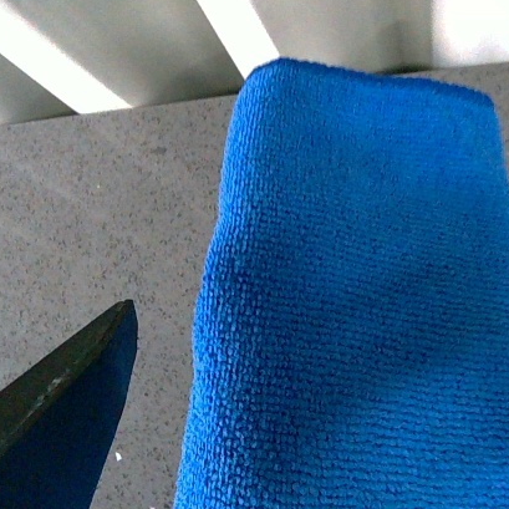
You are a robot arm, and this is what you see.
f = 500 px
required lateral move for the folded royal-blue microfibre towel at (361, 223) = right
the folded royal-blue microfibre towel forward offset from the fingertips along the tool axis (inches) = 2.2
